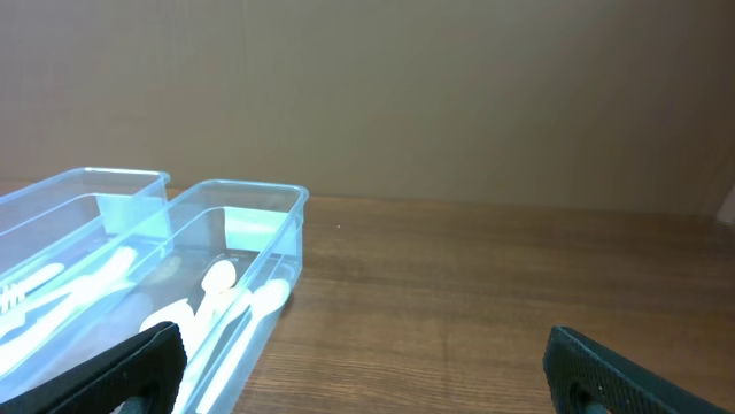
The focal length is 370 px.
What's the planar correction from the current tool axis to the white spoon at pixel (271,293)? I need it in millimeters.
Move 96 mm left and 169 mm down.
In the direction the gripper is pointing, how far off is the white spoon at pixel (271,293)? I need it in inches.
Something like 9.3 in.
